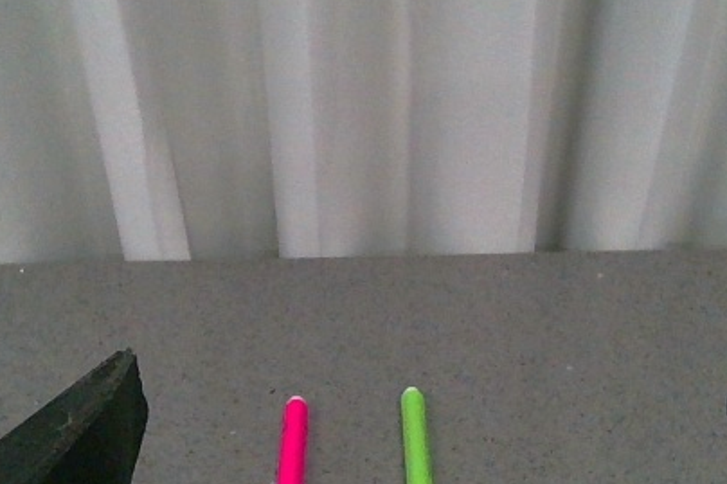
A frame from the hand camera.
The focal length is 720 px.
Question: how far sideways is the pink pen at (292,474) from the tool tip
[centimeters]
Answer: left 5.3 centimeters

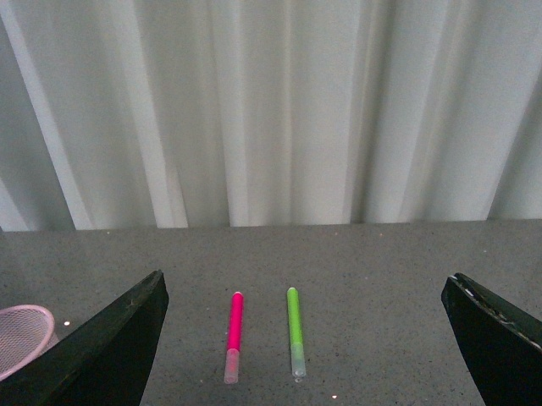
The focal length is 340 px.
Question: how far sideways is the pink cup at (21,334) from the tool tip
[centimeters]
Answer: left 26.4 centimeters

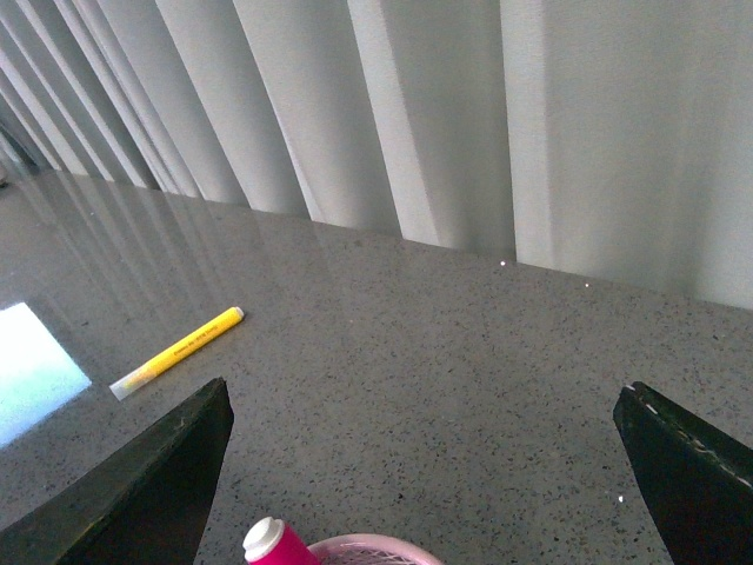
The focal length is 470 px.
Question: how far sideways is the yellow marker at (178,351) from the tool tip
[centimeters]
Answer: left 19.9 centimeters

